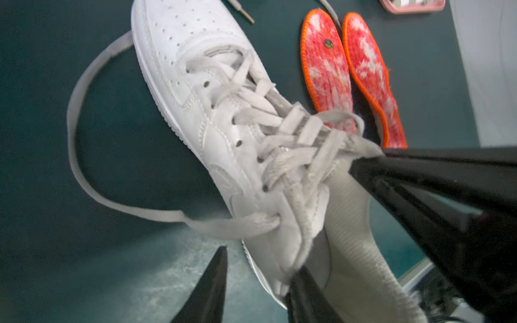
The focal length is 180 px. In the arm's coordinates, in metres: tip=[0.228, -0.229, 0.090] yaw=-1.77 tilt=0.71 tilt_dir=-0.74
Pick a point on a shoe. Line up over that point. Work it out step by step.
Shoe: at (219, 86)
Going straight down, the gripper lands at: (221, 226)
Gap right in the image ≈ -0.017 m
Gap up in the image ≈ 0.096 m
Image right, in the arm's axes = (cos(yaw), sin(yaw)) = (cos(-1.77), sin(-1.77)) = (-0.198, -0.980)
Image up, in the arm's axes = (-sin(yaw), cos(yaw)) = (0.980, -0.198)
Move = gap right × image right + gap up × image up = -0.017 × (-0.198, -0.980) + 0.096 × (0.980, -0.198) = (0.097, -0.002) m
New position = tip + move = (0.228, -0.229) + (0.097, -0.002) = (0.325, -0.231) m
Length of the move = √(0.097² + (-0.002)²) = 0.097 m
Already lined up (within 0.02 m)? 0.097 ≥ 0.02, so no
